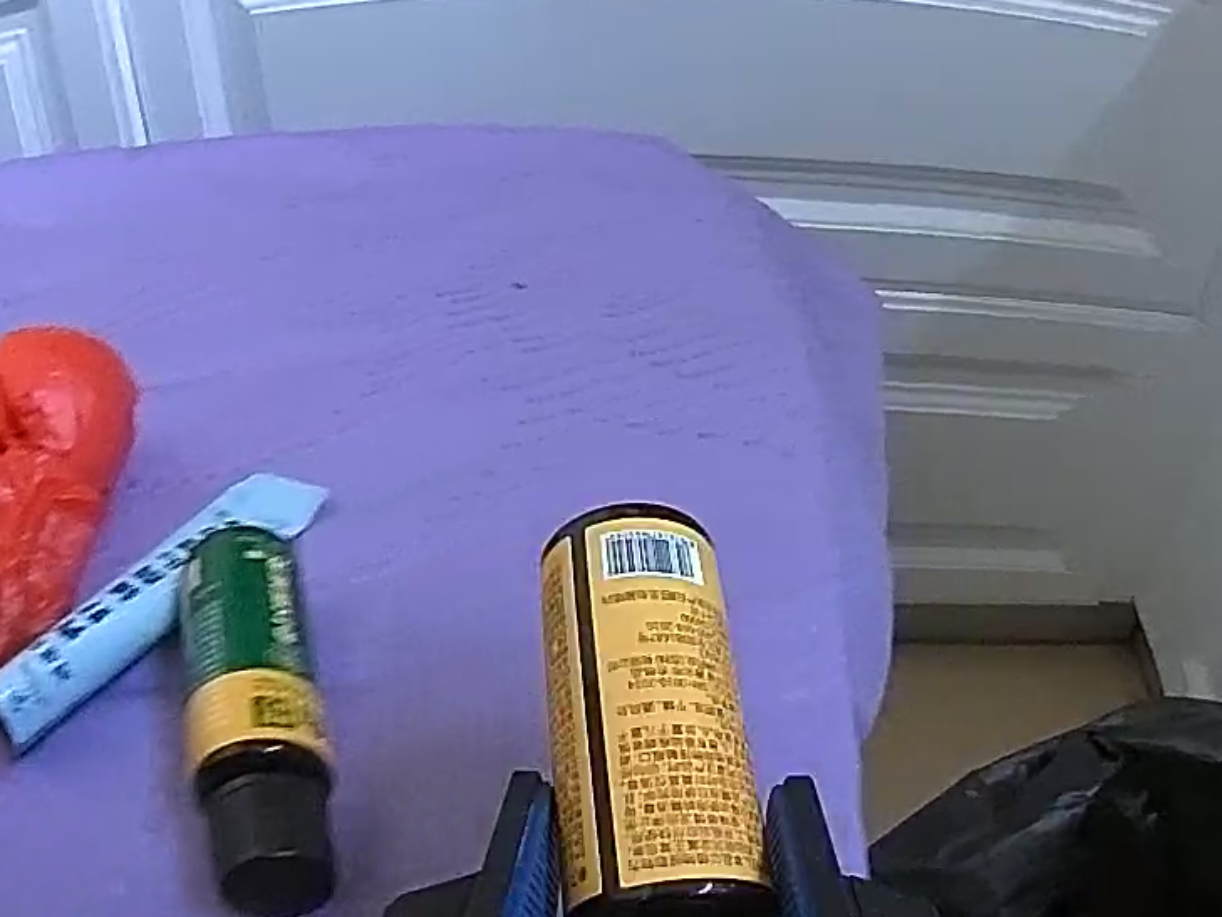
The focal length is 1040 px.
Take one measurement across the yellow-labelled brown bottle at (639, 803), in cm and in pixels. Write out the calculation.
Real size: about 2.2 cm
Edges: (556, 816), (755, 787)
Size in the image = sqrt((755 - 556)^2 + (816 - 787)^2) = 201 px
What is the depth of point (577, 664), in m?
0.121
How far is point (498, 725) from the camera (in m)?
0.171
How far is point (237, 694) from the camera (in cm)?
15.1
